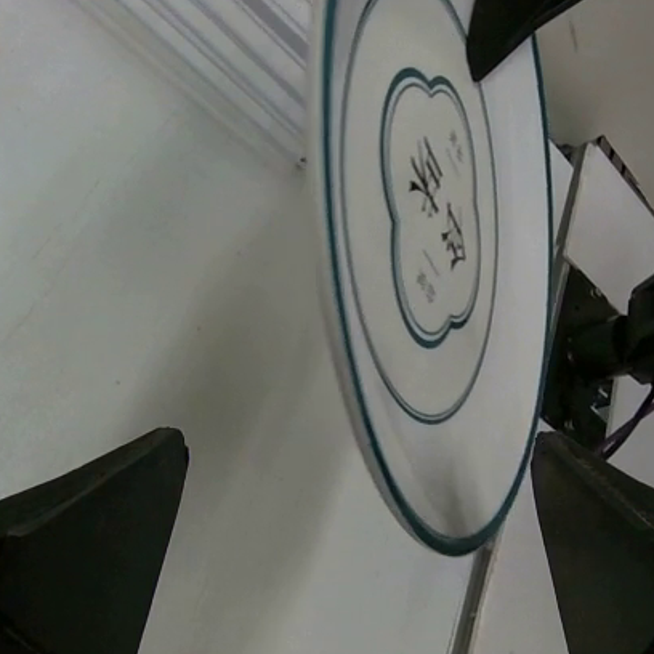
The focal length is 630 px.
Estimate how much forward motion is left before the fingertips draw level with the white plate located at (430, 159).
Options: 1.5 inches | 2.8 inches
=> 2.8 inches
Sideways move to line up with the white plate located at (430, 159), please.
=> Right 0.8 inches.
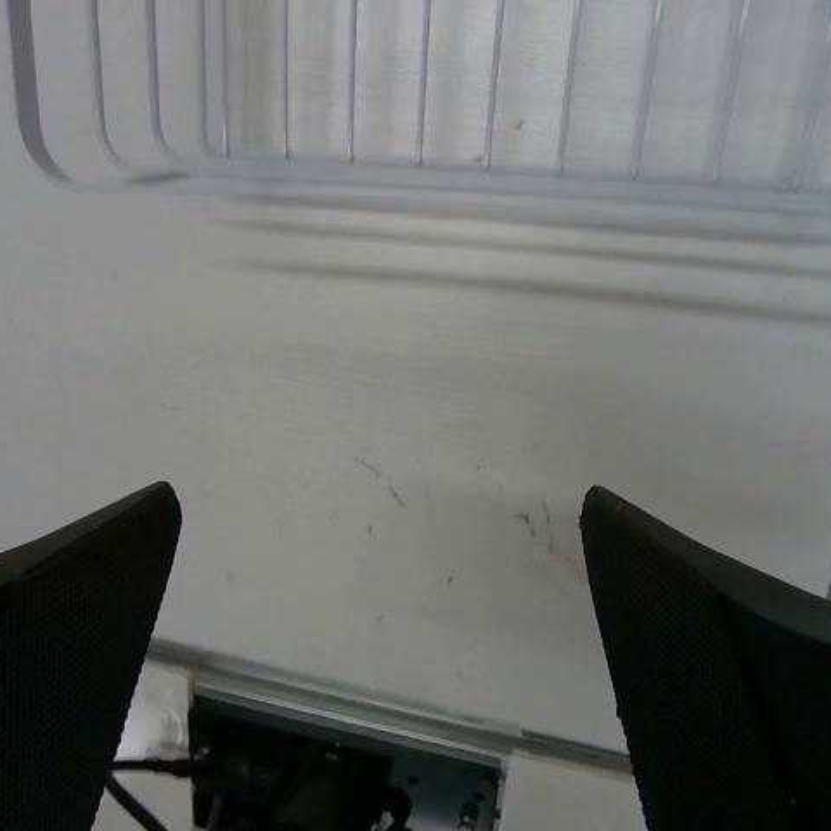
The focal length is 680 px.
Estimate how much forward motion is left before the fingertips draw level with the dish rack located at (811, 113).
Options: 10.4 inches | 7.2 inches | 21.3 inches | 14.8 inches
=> 7.2 inches
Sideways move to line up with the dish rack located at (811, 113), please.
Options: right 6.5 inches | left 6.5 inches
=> right 6.5 inches
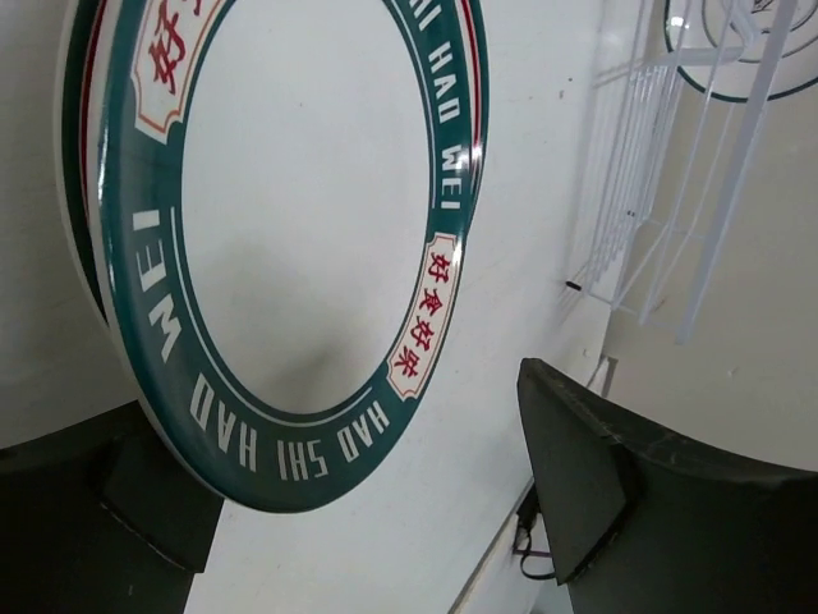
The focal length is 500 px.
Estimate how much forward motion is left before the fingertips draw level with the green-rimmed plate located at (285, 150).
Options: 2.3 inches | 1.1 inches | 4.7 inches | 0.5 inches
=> 2.3 inches
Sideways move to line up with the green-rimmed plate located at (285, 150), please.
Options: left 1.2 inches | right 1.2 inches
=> left 1.2 inches
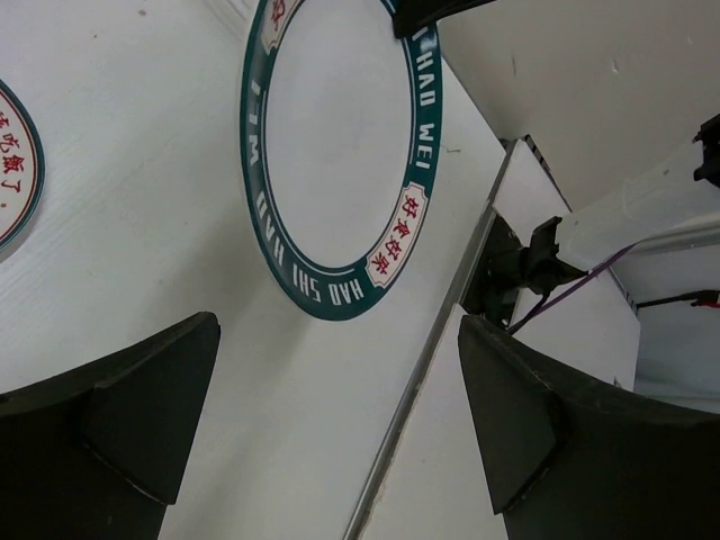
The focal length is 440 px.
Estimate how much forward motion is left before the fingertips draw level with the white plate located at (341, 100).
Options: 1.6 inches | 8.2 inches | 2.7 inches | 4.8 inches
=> 4.8 inches
